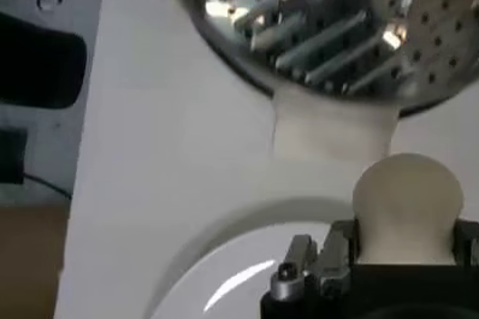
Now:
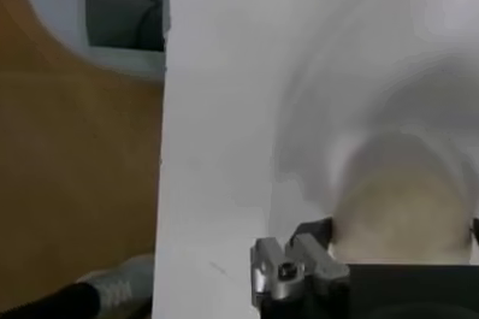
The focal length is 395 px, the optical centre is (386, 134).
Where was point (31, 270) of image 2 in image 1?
out of view
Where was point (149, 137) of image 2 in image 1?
out of view
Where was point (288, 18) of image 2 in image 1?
[148, 258]
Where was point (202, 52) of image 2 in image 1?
[86, 281]
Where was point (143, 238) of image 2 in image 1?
out of view
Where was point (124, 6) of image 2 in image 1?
out of view
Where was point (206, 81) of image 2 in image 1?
[87, 300]
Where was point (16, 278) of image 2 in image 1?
out of view
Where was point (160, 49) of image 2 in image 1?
[18, 182]
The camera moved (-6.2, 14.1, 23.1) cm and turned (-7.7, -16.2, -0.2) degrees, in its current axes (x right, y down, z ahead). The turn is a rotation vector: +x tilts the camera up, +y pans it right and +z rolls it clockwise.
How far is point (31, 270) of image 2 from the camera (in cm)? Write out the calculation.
In image 1: out of view, so can't triangulate
Depth by eye ≈ 106.5 cm
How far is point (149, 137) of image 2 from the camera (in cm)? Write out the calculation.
In image 1: out of view, so can't triangulate
Depth by eye ≈ 102.3 cm
